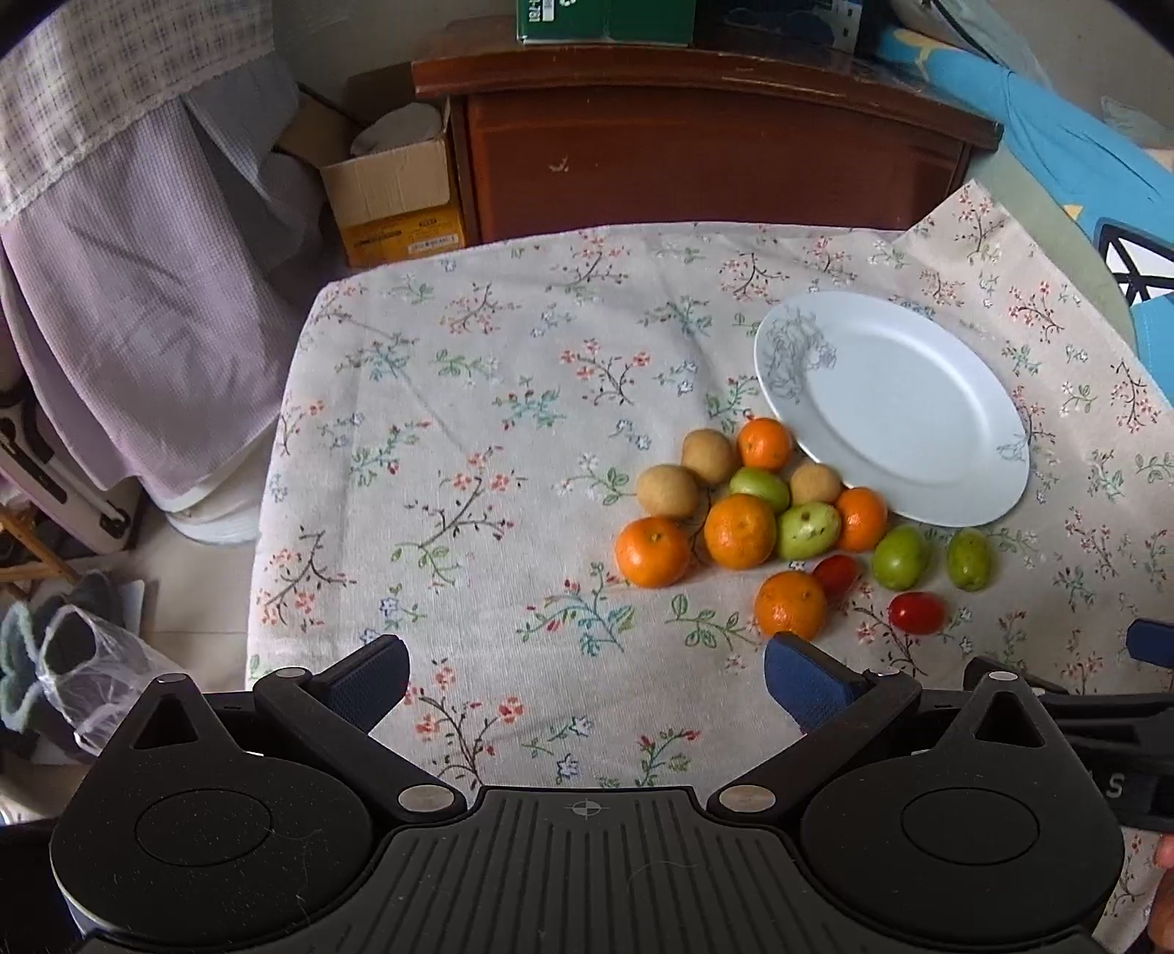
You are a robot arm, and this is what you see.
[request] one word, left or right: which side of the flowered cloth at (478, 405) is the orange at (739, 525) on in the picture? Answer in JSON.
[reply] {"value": "right"}
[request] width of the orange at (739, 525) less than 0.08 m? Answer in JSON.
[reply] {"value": true}
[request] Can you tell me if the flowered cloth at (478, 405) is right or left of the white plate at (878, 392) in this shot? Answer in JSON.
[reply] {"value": "left"}
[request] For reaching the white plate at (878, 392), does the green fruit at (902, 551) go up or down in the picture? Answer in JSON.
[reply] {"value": "up"}
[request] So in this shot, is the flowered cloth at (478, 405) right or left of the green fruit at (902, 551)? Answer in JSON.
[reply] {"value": "left"}
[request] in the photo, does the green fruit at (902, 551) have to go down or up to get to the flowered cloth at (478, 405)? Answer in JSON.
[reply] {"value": "up"}
